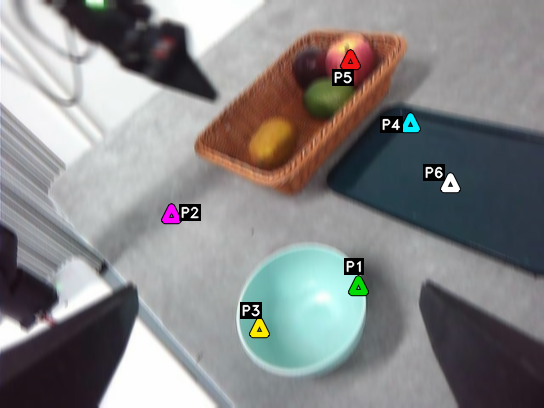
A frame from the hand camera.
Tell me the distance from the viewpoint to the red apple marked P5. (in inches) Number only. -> 20.4
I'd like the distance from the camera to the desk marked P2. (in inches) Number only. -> 22.3
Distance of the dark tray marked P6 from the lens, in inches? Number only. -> 16.6
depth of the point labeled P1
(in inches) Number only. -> 13.3
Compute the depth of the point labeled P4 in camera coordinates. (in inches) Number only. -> 19.7
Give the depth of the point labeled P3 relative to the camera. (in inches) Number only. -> 14.2
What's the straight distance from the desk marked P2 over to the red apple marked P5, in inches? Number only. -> 13.1
